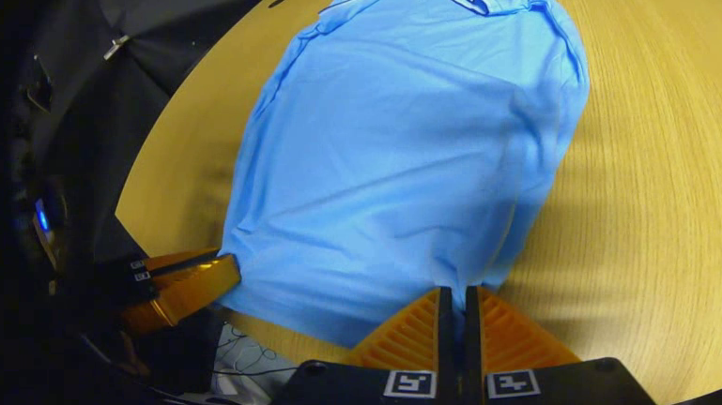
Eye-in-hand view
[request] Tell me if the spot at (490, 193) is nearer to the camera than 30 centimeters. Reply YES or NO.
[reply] YES.
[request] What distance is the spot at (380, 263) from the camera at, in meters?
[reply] 0.180 meters from the camera.
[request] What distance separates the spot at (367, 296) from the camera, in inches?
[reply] The camera is 6.9 inches from the spot at (367, 296).
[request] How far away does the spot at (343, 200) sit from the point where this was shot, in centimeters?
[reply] 20.5 centimeters, roughly.
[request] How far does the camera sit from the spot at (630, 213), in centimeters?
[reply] 12.5 centimeters, roughly.
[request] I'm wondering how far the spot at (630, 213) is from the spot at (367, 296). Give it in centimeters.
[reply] Straight line: 16.9 centimeters.
